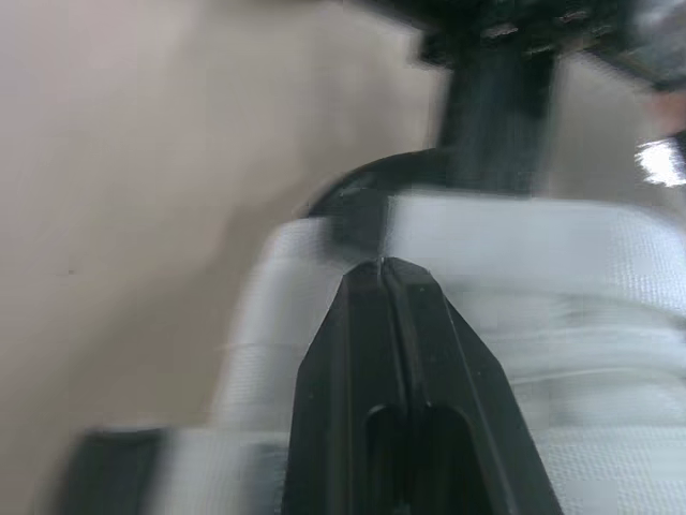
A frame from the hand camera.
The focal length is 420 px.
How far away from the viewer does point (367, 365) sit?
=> Roughly 6.1 centimetres
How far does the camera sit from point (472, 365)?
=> Roughly 6.2 centimetres
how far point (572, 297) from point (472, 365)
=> Roughly 3.8 centimetres
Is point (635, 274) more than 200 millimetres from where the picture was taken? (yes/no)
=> No
